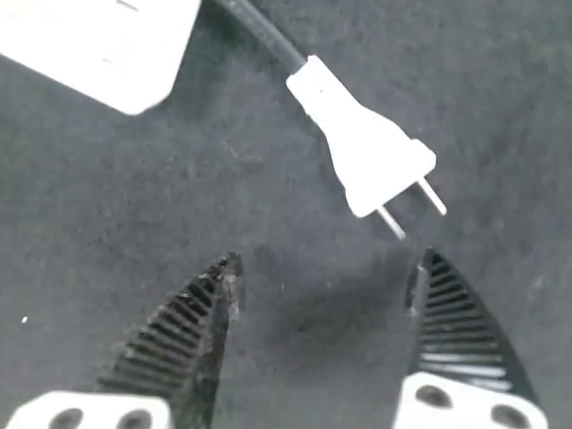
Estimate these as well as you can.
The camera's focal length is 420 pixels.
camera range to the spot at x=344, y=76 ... 10.8 cm.
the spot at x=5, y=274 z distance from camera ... 13.6 cm.
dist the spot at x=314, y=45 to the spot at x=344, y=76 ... 1.1 cm.
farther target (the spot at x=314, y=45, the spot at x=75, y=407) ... The spot at x=314, y=45.
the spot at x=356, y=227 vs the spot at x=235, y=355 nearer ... The spot at x=356, y=227.
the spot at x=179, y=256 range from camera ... 13.3 cm.
